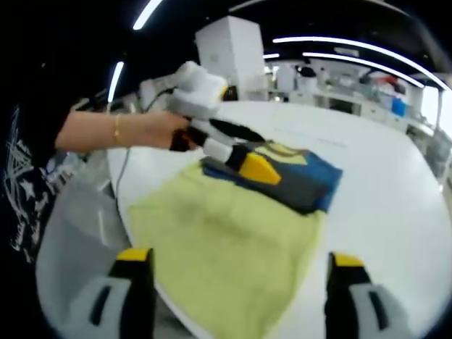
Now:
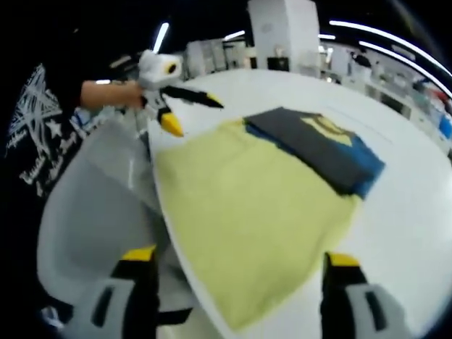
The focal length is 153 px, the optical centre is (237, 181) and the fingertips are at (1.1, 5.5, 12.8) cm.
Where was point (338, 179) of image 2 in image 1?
[298, 200]
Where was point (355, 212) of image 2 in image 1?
[321, 227]
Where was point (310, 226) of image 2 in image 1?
[281, 252]
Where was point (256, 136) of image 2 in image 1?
[214, 177]
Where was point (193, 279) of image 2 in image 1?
[188, 323]
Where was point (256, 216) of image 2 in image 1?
[229, 255]
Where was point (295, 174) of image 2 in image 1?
[257, 207]
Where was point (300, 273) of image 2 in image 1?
[285, 294]
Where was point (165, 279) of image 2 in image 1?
[163, 329]
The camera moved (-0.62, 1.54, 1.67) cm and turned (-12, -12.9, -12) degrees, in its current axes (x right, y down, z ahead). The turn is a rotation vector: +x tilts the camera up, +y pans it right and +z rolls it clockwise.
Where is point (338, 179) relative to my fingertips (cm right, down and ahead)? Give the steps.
Match in image 1: (298, 200)
Lens distortion: too large to triangulate
Depth ≈ 20.6 cm
Right of the camera ≈ 16.2 cm
Down from the camera ≈ -0.4 cm
From the fingertips = (right, down, depth) - fingertips = (16.2, -0.4, 20.6) - (1.1, 5.5, 12.8) = (15.1, -5.9, 7.8) cm
Would closing now pinch that exact spot? no
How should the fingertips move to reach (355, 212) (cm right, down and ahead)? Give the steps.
Match in image 1: (321, 227)
Lens distortion: too large to triangulate
Depth ≈ 16.6 cm
Right of the camera ≈ 16.7 cm
Down from the camera ≈ 4.4 cm
From the fingertips = (right, down, depth) - fingertips = (16.7, 4.4, 16.6) - (1.1, 5.5, 12.8) = (15.6, -1.1, 3.8) cm
Would closing now pinch that exact spot? no
